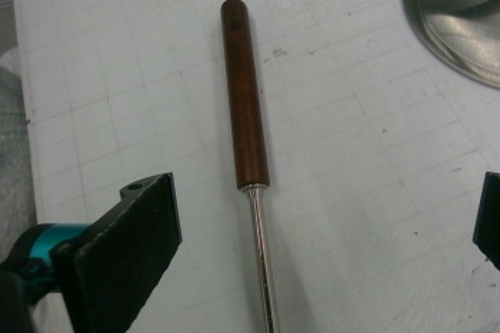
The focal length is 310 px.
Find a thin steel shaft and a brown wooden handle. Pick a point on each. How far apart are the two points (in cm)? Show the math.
Thin steel shaft: pixel (253, 190), depth ≈ 16.4 cm
Brown wooden handle: pixel (245, 115), depth ≈ 17.0 cm
Offset across the image ≈ 4.1 cm
Depth offset = 17.0 − 16.4 = 0.6 cm
Straight-line distance = √(offset across the image² + depth offset²) = √(4.1² + 0.6²) = 4.1 cm
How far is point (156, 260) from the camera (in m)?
0.083
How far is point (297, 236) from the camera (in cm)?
16.2
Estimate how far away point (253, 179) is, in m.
0.158
